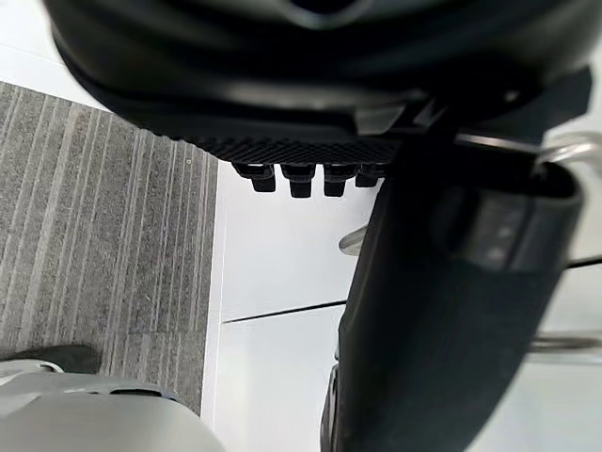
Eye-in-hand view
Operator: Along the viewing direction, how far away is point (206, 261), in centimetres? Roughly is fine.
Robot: Roughly 65 centimetres
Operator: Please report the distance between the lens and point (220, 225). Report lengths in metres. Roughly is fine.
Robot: Roughly 0.65 metres
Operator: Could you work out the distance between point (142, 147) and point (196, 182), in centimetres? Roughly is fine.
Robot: Roughly 13 centimetres
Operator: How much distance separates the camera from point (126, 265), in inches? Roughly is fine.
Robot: Roughly 22 inches
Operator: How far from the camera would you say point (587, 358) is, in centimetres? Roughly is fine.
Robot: Roughly 10 centimetres
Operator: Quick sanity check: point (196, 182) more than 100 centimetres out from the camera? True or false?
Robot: False
